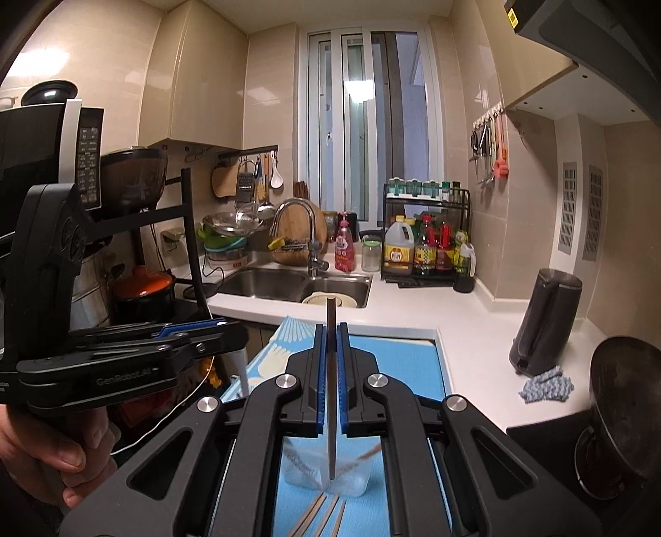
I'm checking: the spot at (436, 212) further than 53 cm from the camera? yep
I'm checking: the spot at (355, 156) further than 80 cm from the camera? yep
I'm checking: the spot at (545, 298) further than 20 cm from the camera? yep
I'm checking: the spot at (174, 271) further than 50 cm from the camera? yep
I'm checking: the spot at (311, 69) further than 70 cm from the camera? yep
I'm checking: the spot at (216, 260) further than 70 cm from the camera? yep
